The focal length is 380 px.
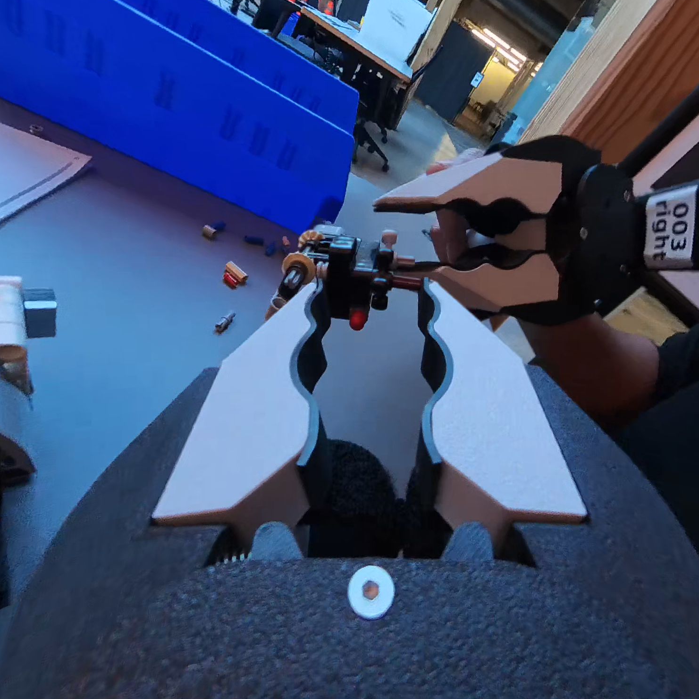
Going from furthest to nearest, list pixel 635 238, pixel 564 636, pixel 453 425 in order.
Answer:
pixel 635 238
pixel 453 425
pixel 564 636

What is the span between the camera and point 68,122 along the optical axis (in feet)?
0.981

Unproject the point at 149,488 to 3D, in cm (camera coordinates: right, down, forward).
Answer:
(-3.4, 2.4, 7.1)

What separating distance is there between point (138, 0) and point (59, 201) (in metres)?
0.300

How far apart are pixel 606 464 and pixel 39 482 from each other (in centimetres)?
18.1

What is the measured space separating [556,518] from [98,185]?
33.1 centimetres

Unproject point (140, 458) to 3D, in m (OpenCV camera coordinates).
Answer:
(-0.039, 0.020, 0.076)

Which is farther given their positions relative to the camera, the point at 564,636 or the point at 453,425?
the point at 453,425

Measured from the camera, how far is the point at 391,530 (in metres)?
0.104

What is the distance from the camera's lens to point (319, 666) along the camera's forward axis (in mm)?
46

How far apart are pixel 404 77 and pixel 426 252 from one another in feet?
7.482

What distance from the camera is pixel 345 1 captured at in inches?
169.26

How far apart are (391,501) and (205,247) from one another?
0.783ft

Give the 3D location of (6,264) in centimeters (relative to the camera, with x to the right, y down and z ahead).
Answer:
(-17.1, -4.4, 20.4)

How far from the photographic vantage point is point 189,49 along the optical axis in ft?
0.826

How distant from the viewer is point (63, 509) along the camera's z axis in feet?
0.486

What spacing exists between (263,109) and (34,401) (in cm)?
23.5

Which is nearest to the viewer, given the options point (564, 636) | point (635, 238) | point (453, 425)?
point (564, 636)

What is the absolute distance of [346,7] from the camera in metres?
4.343

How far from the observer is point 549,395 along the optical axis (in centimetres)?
8.4

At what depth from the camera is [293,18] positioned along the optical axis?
9.311ft

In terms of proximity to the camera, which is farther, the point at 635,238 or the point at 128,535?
the point at 635,238
